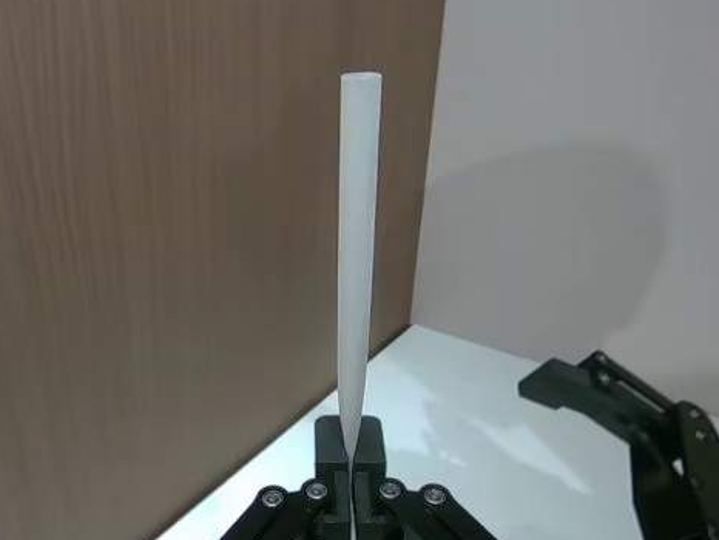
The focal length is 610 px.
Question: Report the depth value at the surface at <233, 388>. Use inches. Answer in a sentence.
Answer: The camera sees the surface at <233, 388> at a depth of 19.5 in.

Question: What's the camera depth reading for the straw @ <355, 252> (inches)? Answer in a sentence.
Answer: Along the camera's viewing axis, the straw @ <355, 252> is 5.7 in out.

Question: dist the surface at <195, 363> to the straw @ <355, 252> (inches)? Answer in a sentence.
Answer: The vector from the surface at <195, 363> to the straw @ <355, 252> has a length of 13.0 in.

